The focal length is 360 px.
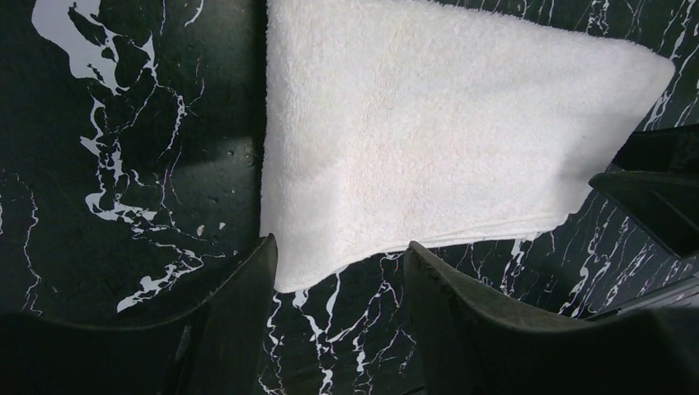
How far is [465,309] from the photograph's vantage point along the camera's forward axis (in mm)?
76

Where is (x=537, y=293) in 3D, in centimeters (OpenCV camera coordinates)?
(22.8, 10.8, 41.3)

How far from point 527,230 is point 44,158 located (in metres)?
0.34

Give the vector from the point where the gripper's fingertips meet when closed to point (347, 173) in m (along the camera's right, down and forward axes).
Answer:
(0.004, -0.035, 0.055)

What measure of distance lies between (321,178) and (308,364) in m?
0.19

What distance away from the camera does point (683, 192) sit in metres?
0.24

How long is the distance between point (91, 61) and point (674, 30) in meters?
0.41

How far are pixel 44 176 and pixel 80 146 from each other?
2.1cm

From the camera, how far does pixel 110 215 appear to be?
17.7cm

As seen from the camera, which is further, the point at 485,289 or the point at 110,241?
the point at 110,241

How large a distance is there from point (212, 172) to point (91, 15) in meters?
0.08

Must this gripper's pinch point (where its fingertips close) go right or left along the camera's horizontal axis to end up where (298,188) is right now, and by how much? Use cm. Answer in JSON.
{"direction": "left", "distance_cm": 2.1}

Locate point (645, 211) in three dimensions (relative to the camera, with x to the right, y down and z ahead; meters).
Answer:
(0.223, 0.007, 0.260)

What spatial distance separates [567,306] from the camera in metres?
0.47

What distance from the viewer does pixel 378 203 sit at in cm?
22.9

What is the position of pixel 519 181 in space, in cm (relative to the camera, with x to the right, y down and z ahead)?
(13.8, -1.5, 27.7)

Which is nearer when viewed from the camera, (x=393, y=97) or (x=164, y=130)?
(x=164, y=130)

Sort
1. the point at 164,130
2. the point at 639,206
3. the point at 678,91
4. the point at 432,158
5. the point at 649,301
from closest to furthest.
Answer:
the point at 164,130
the point at 432,158
the point at 639,206
the point at 678,91
the point at 649,301

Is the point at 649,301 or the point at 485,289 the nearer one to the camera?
the point at 485,289

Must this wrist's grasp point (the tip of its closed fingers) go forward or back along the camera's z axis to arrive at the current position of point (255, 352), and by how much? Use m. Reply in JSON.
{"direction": "back", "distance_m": 0.029}

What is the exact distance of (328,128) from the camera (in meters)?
0.18

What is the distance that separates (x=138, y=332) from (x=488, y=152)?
0.795 feet

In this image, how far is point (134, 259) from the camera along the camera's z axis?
0.633 ft

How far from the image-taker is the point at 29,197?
0.16 metres

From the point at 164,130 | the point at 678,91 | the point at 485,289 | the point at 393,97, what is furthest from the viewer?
the point at 678,91

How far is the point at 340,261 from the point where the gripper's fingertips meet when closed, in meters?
0.08

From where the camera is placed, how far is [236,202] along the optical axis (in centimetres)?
20.1
